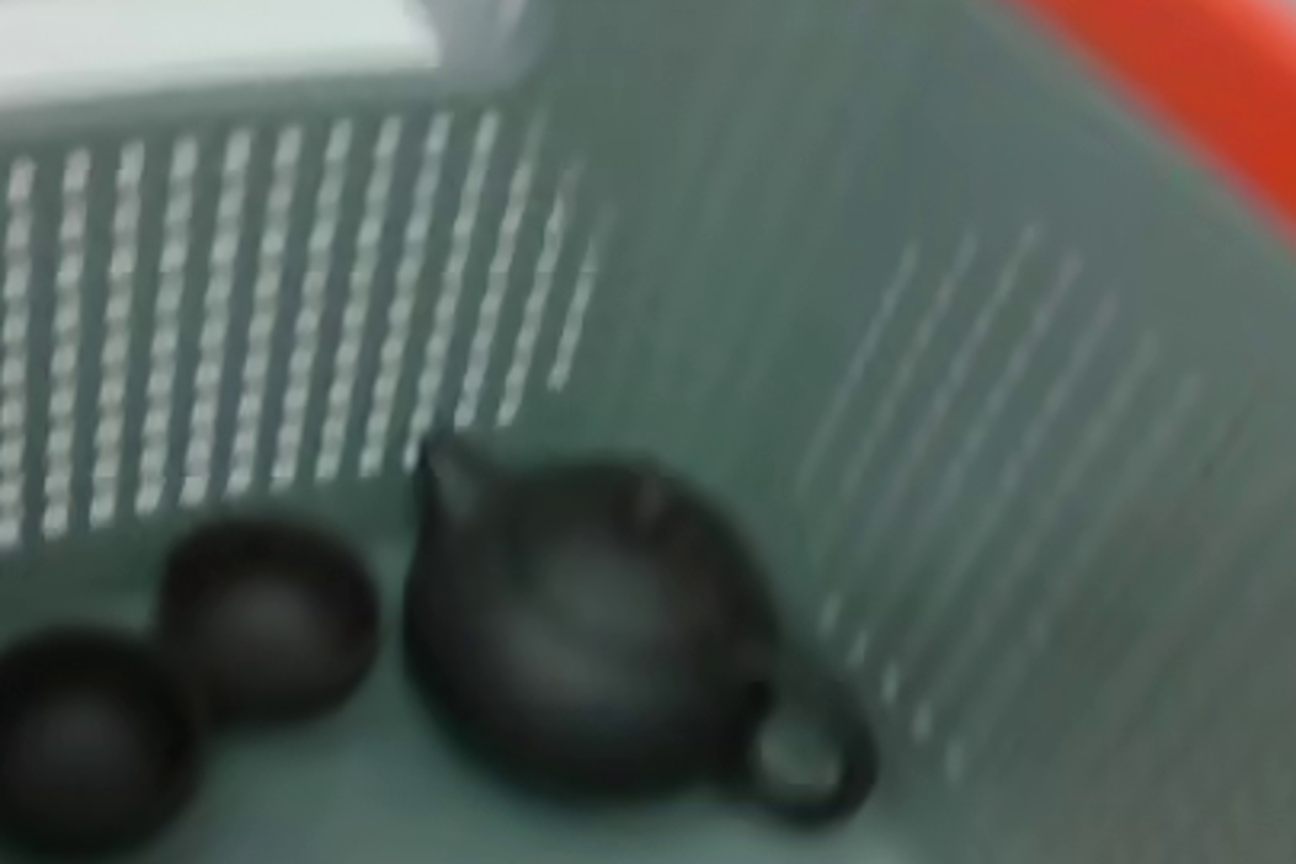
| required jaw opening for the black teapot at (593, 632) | 8 centimetres |
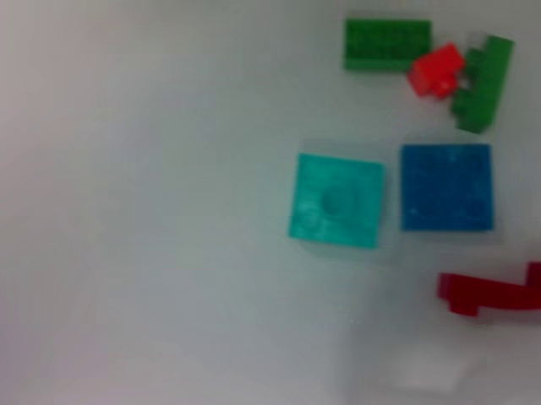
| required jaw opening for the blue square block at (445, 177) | 3 centimetres |
